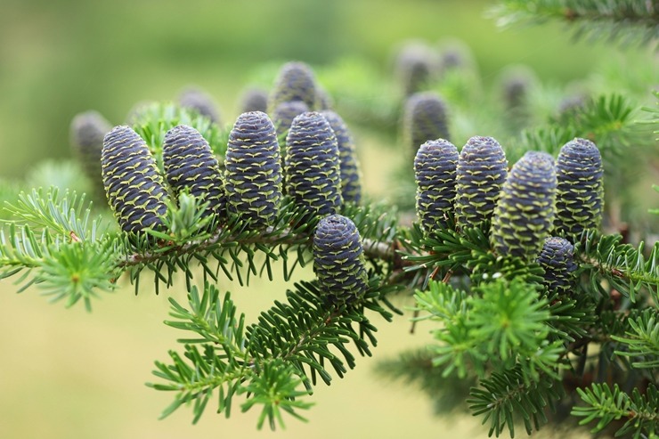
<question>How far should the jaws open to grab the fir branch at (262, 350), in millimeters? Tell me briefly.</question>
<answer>Something like 61 mm.</answer>
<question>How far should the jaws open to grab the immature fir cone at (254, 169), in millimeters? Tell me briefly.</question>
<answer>Something like 26 mm.</answer>
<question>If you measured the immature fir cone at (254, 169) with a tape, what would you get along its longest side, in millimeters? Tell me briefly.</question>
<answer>About 55 mm.</answer>
